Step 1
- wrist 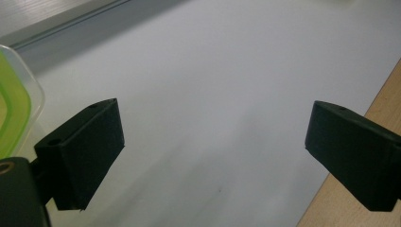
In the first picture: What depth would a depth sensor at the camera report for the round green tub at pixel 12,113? Approx. 0.077m.
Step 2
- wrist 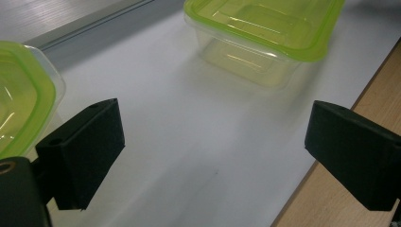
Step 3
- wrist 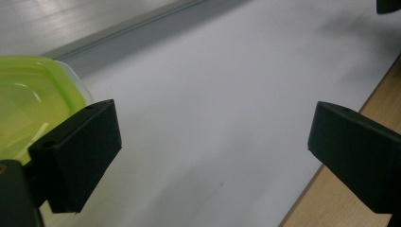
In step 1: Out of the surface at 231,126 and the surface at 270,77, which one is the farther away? The surface at 270,77.
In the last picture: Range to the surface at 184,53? Approx. 0.233m.
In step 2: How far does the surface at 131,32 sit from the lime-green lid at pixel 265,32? Approx. 0.148m.
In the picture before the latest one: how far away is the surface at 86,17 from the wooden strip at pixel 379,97 Approx. 0.293m.
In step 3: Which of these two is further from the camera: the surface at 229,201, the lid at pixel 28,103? The surface at 229,201.
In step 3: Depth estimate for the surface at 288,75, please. Approx. 0.222m.
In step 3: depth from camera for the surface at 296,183 Approx. 0.152m.
